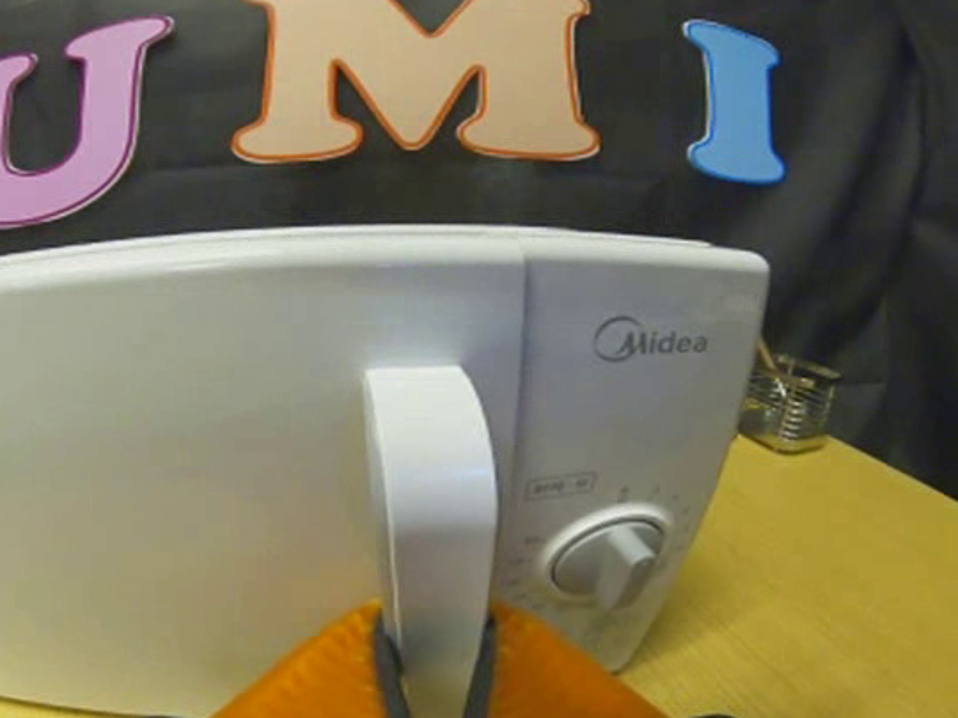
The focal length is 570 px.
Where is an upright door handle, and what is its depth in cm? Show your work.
Position in the image: (430, 502)
Edge pixels: (384, 546), (496, 536)
Size in the image = sqrt((496 - 384)^2 + (546 - 536)^2) = 112 px
Real size ≈ 2.1 cm
Depth = focal length * real size / size in the image = 570 * 2.1 / 112 = 10.7 cm
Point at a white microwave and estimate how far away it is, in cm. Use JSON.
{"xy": [149, 467], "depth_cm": 11.9}
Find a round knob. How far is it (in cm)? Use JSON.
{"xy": [611, 559], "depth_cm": 15.4}
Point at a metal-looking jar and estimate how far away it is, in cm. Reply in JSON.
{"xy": [792, 399], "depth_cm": 50.5}
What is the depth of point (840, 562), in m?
0.32
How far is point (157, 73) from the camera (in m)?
0.42
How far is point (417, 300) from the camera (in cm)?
11.2
